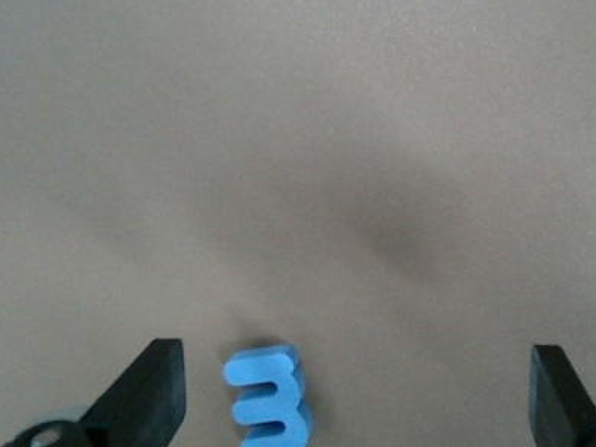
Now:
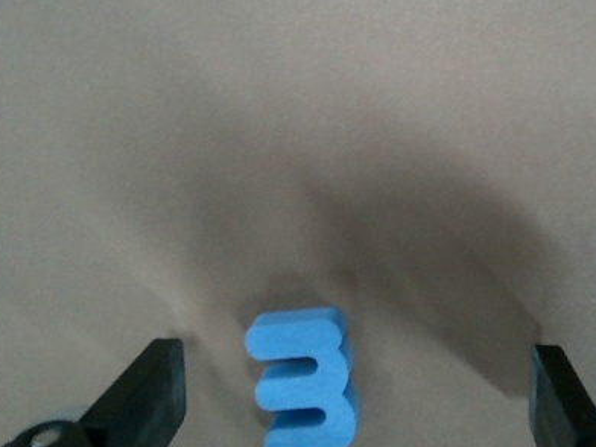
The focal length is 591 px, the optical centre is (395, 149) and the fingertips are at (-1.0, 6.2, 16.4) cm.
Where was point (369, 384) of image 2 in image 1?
[318, 401]
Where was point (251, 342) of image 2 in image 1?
[228, 373]
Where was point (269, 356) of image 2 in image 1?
[242, 383]
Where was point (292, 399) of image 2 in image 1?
[260, 415]
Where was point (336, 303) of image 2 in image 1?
[289, 339]
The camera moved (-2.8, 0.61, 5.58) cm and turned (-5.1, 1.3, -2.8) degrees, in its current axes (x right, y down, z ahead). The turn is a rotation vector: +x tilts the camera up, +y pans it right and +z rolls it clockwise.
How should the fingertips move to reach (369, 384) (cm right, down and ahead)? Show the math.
In image 1: (318, 401)
Lens distortion: small
With the camera's turn undone = (318, 401) rotated by (5.1, -1.3, 2.8) degrees = (296, 337)
Disparity in x = 296 - 369 = -73 px
Pixels from centre = 296 - 395 = -99 px
Depth = (focal length · move right - pixels from centre · move ahead) / disparity = (591 · (-2.8) - (-99) · 5.58) / (-73) = (-1654.8 - (-552.42)) / (-73) = -1102.38 / (-73) = 15.1 cm
Right of the camera = (x - centre x) · depth / focal length = (369 - 395) · 15.1 / 591 = -0.7 cm
Down from the camera = (y - centre y) · depth / focal length = (384 - 149) · 15.1 / 591 = 6.0 cm
Offset = (right, down, depth) - fingertips = (-0.7, 6.0, 15.1) - (-1.0, 6.2, 16.4) = (0.3, -0.2, -1.3) cm
Would the fingertips close on that exact spot? yes
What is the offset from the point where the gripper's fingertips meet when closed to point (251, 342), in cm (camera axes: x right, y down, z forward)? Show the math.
In image 1: (228, 373)
Lens distortion: small
With the camera's turn undone = (228, 373) rotated by (5.1, -1.3, 2.8) degrees = (209, 308)
Disparity in x = 209 - 251 = -42 px
Pixels from centre = 209 - 395 = -186 px
Depth = (focal length · move right - pixels from centre · move ahead) / disparity = (591 · (-2.8) - (-186) · 5.58) / (-42) = (-1654.8 - (-1037.88)) / (-42) = -616.92 / (-42) = 14.7 cm
Right of the camera = (x - centre x) · depth / focal length = (251 - 395) · 14.7 / 591 = -3.6 cm
Down from the camera = (y - centre y) · depth / focal length = (342 - 149) · 14.7 / 591 = 4.8 cm
Offset = (right, down, depth) - fingertips = (-3.6, 4.8, 14.7) - (-1.0, 6.2, 16.4) = (-2.6, -1.4, -1.7) cm
Would the fingertips close on that exact spot? maybe
